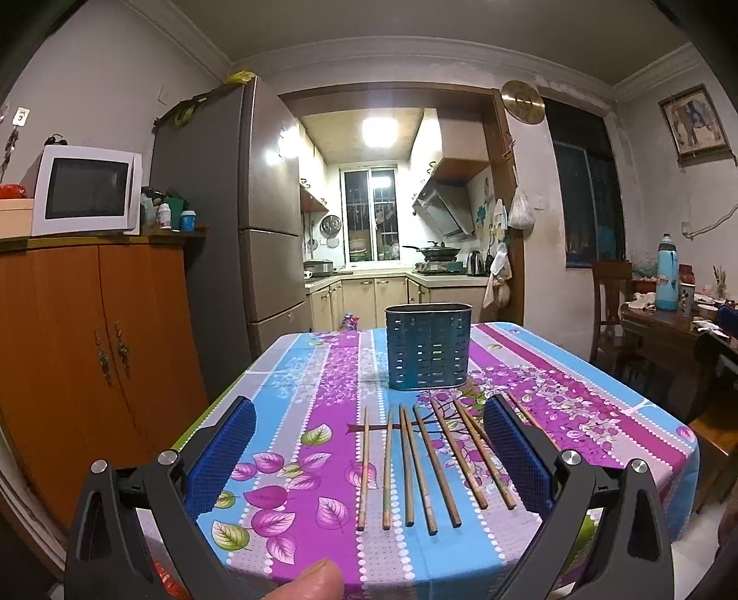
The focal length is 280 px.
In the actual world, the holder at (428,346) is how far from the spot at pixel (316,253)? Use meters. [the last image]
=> 3.44
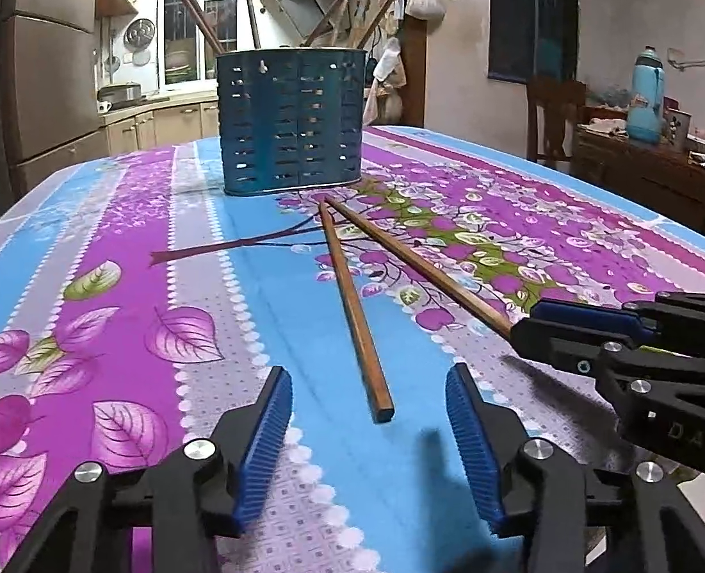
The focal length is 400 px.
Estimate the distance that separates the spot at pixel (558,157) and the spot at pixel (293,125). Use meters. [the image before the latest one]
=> 1.77
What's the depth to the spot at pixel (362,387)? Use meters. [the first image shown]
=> 0.51
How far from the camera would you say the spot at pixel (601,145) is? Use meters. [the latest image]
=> 0.96
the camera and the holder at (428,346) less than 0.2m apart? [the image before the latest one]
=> No
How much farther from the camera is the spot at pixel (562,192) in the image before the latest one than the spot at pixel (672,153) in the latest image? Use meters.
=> 0.68
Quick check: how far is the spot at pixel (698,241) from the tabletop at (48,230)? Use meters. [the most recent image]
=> 0.67
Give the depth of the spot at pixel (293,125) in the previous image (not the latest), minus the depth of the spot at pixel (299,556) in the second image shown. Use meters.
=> 1.14
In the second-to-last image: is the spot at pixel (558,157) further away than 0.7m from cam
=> Yes
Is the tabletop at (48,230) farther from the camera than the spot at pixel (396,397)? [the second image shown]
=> Yes
